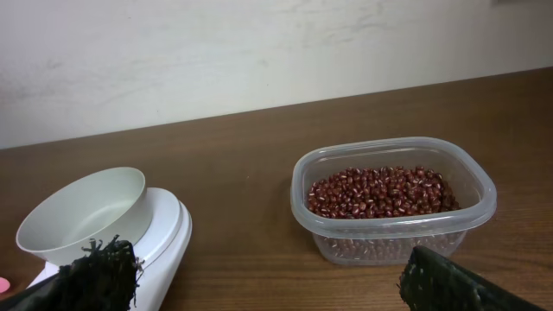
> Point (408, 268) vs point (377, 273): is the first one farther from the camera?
no
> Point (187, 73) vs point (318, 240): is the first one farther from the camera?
yes
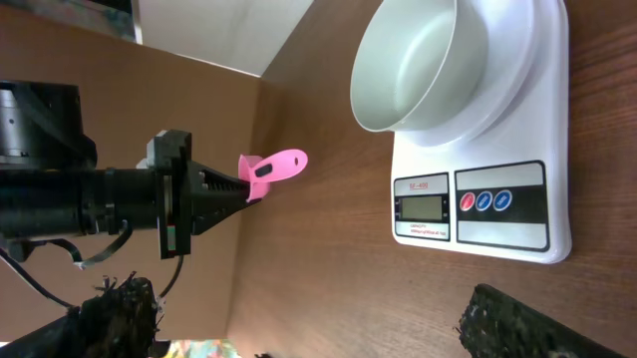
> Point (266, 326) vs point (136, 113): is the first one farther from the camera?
no
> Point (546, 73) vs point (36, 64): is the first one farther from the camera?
no
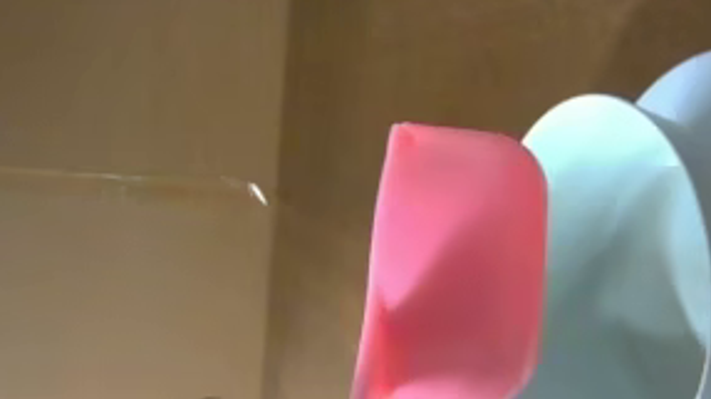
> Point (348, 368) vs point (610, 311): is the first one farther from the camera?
yes
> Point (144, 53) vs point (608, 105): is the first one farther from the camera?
yes
